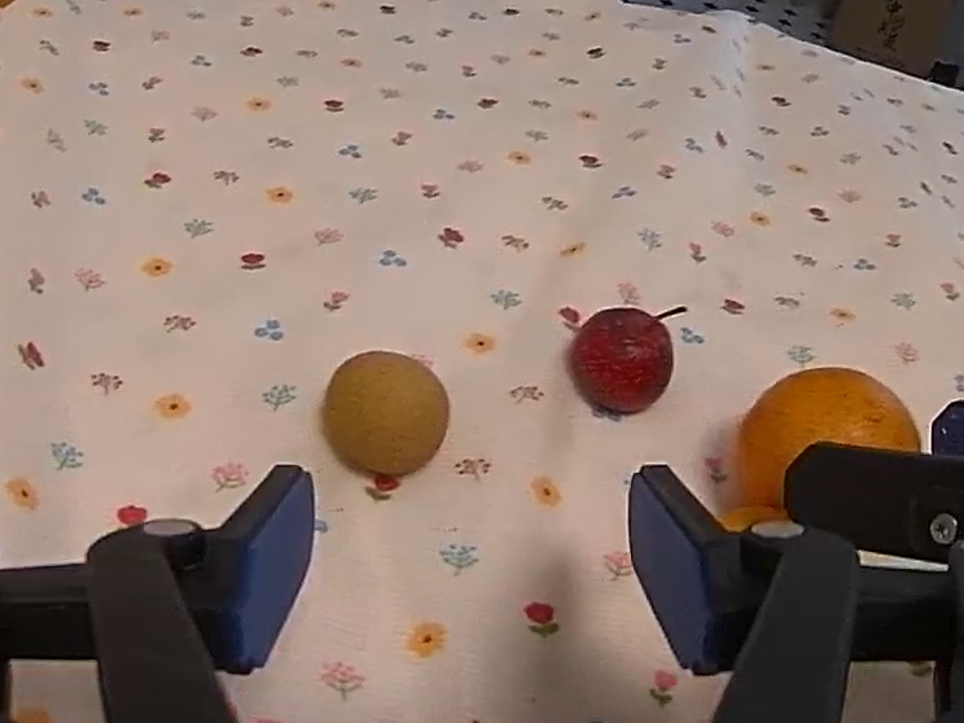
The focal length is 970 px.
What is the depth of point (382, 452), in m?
0.200
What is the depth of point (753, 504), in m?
0.205
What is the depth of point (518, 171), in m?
0.309
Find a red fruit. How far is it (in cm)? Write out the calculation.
Position in the image: (618, 354)
Edges: (621, 307), (621, 412)
Apparent span = 412 - 307 = 105 px
Physical span: about 2.6 cm
Distance from the camera = focal length * physical span / apparent span = 970 * 2.6 / 105 = 24.0 cm
